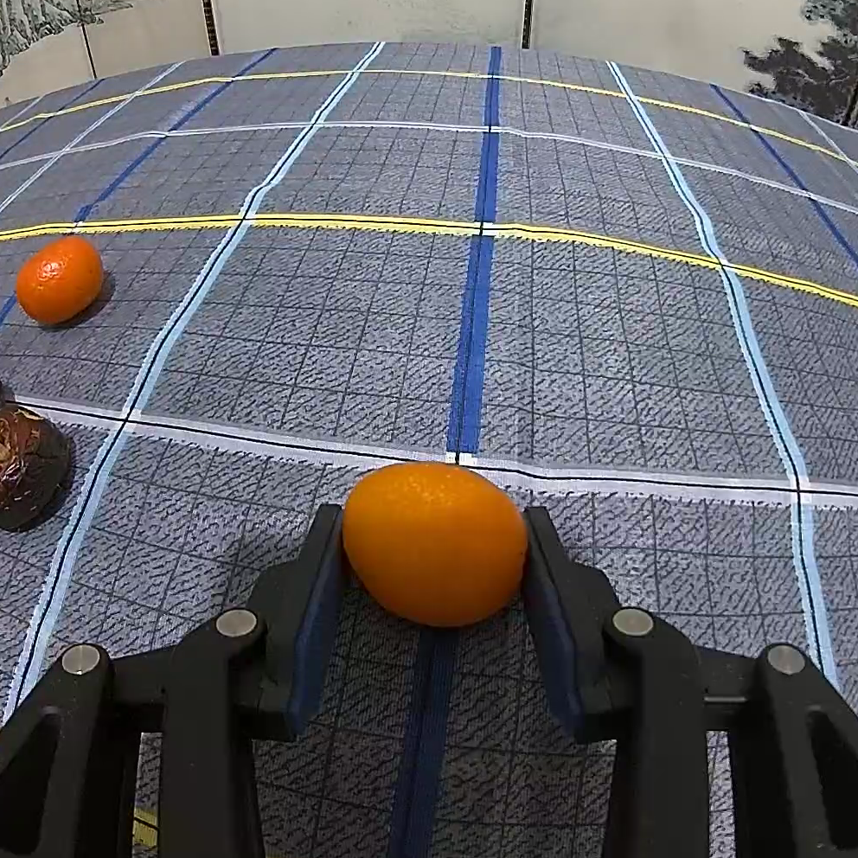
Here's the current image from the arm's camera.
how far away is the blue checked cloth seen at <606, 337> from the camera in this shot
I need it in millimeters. 169 millimeters or so.
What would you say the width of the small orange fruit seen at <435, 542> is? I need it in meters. Close to 0.036 meters.
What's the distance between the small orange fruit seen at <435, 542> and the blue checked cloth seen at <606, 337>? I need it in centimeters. ~10.5 centimeters
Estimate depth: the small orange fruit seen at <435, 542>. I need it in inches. That's 3.7 inches.
